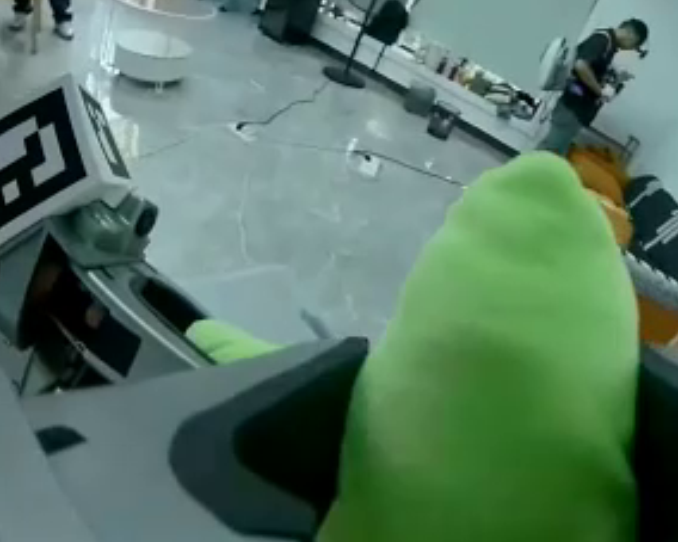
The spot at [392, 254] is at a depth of 160.9cm.
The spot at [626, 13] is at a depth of 174.9cm.
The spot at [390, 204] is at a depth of 191.2cm.
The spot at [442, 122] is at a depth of 275.4cm.
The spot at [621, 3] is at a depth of 173.5cm.
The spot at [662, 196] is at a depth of 155.0cm.
